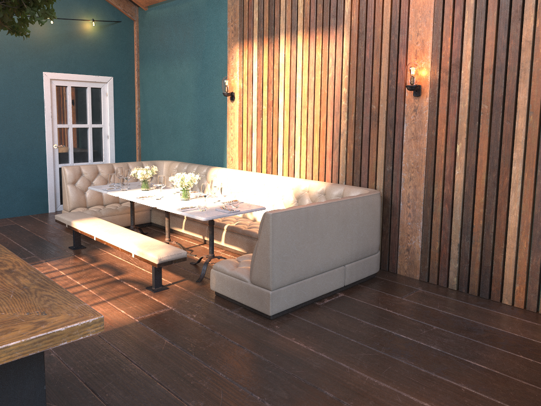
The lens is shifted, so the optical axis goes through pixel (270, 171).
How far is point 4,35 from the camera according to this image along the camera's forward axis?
6799mm

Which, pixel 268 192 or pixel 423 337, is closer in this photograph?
pixel 423 337

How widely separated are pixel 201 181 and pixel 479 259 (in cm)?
382

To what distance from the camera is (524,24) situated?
3.77m

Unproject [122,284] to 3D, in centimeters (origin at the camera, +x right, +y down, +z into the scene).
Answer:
(-138, 106, 437)

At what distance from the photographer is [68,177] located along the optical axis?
636cm

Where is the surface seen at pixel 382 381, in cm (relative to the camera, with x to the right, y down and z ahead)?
(68, 127, 283)

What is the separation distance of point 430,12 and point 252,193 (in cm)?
290

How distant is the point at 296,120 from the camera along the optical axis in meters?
5.60

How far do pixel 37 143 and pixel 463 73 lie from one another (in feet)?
20.3

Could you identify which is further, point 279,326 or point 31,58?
point 31,58

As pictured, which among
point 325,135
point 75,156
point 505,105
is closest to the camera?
point 505,105

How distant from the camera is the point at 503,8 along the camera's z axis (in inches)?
153

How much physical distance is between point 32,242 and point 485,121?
5.23 metres

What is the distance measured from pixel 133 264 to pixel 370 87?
3105mm

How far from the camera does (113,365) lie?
9.74 ft

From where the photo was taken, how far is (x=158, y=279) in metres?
4.25

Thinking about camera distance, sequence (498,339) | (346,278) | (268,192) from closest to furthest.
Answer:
(498,339)
(346,278)
(268,192)

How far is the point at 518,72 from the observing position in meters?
3.85

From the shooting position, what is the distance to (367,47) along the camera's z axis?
4824 mm

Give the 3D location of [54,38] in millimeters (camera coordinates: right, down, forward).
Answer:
(-3372, -2065, 7285)

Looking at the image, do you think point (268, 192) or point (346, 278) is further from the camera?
point (268, 192)

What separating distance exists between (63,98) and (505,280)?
265 inches
